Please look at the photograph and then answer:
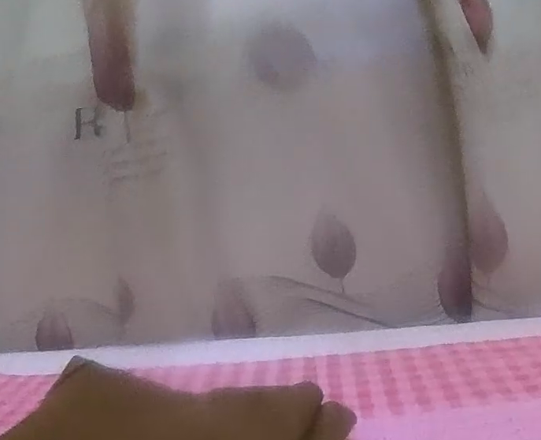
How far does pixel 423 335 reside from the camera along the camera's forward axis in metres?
0.66

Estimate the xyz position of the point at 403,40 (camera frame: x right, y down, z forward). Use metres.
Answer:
(0.160, -0.219, 0.672)

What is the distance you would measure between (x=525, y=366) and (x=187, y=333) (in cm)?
41.0

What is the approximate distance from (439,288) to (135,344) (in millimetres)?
392

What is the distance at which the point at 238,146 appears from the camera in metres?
0.70

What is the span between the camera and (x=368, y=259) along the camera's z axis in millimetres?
707

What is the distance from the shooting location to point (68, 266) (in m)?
0.73

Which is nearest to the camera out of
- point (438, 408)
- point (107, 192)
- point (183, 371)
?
point (438, 408)

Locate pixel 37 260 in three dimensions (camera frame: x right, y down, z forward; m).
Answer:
(-0.311, 0.048, 0.738)

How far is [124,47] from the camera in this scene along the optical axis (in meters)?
0.64

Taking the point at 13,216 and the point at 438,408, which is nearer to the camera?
the point at 438,408

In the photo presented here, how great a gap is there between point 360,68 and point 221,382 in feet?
1.29

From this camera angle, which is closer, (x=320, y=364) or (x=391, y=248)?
(x=320, y=364)

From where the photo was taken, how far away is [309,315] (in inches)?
28.32

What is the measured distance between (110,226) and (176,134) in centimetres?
14.2

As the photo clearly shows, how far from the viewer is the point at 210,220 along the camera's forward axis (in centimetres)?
71.5

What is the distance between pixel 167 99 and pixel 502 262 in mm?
442

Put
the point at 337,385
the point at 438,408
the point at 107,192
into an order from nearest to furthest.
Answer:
the point at 438,408
the point at 337,385
the point at 107,192

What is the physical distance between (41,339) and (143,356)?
17.5cm

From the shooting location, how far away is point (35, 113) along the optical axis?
28.01 inches

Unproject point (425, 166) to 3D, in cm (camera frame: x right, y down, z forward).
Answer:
(18.6, -6.7, 68.7)

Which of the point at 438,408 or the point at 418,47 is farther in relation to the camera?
the point at 418,47

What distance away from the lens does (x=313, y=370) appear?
1.924ft
